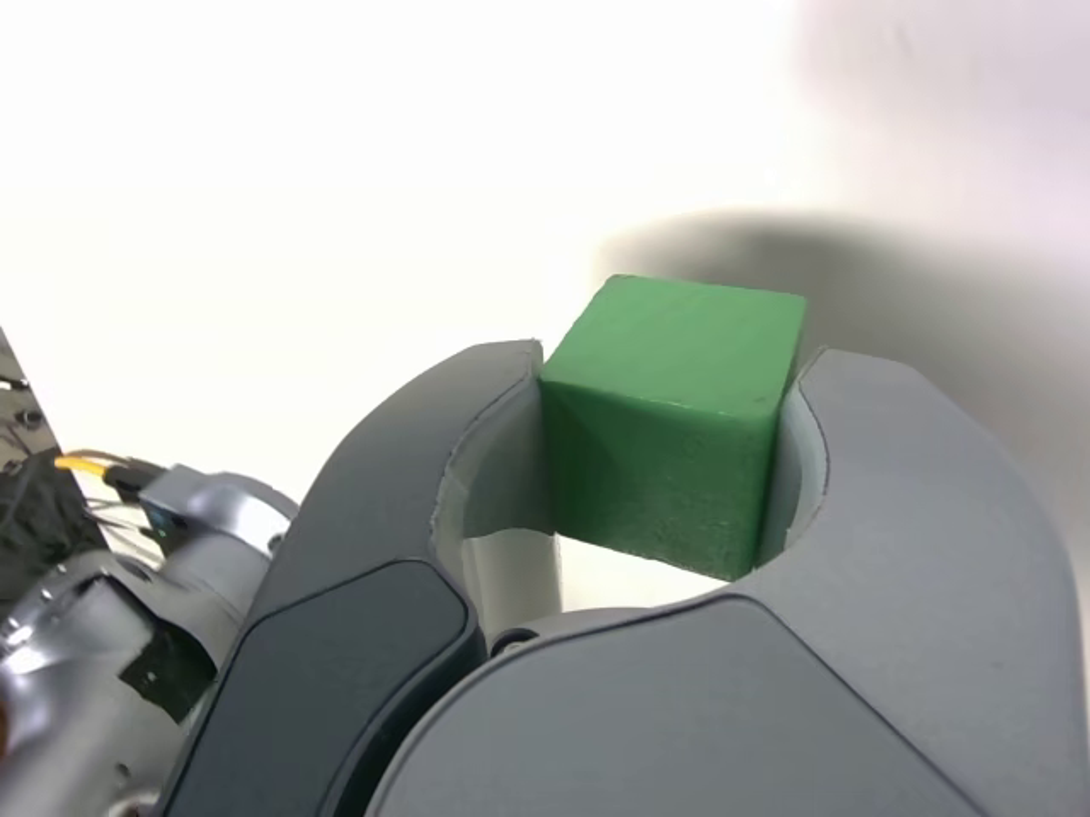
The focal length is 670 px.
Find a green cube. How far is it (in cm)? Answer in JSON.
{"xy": [665, 383], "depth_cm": 10.5}
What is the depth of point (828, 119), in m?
0.173
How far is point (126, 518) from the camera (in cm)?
43.6
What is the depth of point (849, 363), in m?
0.096
